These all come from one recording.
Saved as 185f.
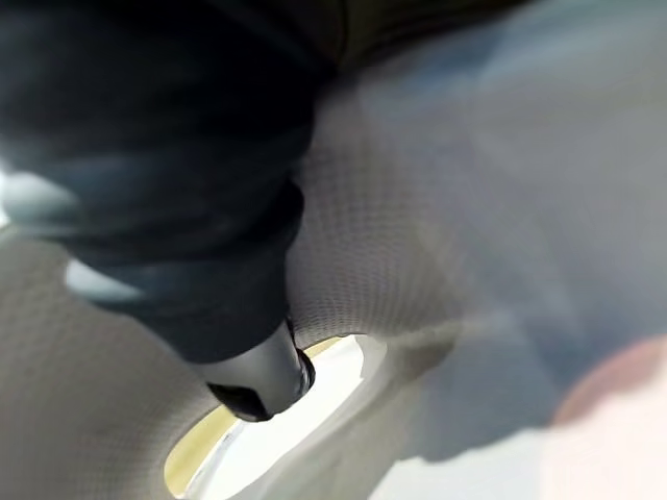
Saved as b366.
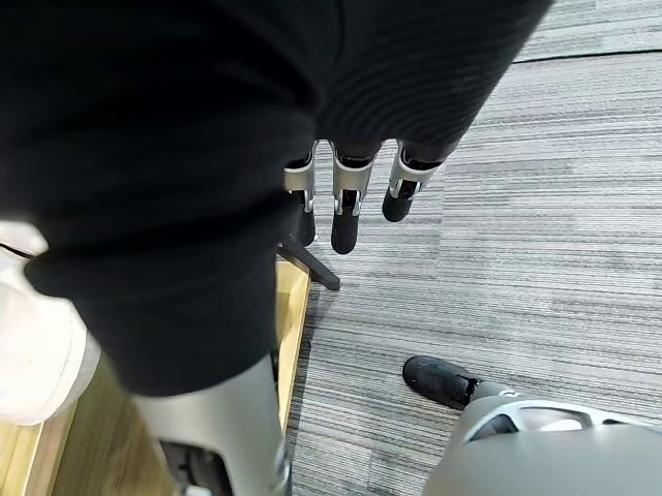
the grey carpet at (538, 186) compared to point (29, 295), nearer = point (29, 295)
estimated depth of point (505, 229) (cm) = 53.9
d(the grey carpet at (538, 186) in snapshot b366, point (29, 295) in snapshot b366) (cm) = 67.3
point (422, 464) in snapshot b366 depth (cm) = 48.4
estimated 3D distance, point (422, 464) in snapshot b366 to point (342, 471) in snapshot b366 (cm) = 13.2
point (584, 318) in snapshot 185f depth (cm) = 6.7
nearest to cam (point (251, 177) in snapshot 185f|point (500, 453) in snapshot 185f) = point (251, 177) in snapshot 185f
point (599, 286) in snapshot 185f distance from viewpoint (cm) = 6.3
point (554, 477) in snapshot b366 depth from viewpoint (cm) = 7.9
